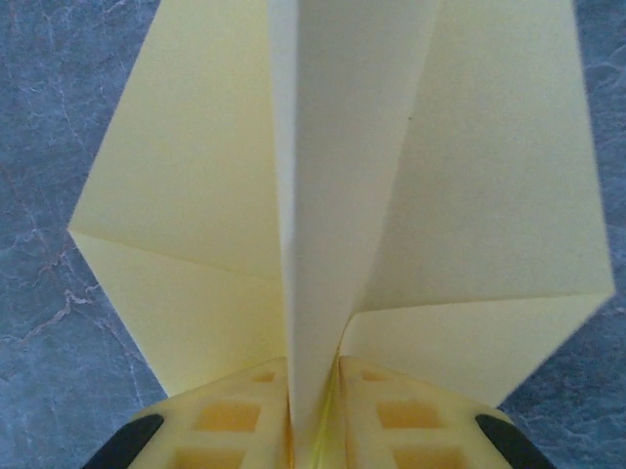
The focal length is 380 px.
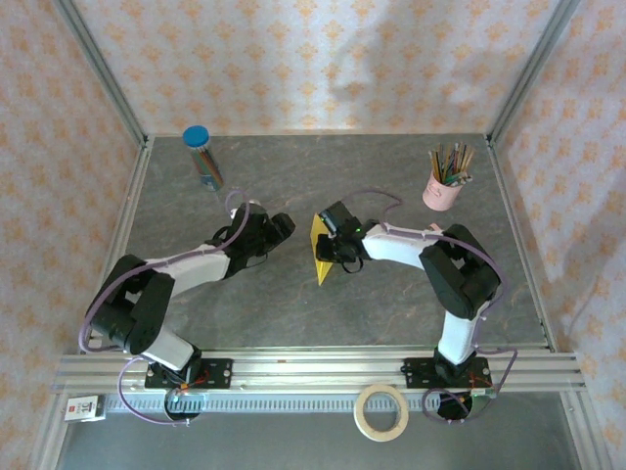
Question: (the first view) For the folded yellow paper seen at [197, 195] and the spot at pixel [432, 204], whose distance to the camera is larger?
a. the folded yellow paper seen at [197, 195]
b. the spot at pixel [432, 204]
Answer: a

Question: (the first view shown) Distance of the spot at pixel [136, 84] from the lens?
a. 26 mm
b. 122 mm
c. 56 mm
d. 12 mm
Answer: b

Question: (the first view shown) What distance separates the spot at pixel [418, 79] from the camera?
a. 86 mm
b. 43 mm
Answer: a

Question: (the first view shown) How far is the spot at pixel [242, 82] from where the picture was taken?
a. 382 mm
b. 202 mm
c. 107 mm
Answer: c

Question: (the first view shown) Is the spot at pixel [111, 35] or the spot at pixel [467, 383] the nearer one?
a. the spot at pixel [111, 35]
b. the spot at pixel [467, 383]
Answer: b

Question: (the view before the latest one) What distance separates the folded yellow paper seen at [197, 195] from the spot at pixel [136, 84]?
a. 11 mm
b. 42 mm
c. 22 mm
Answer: b

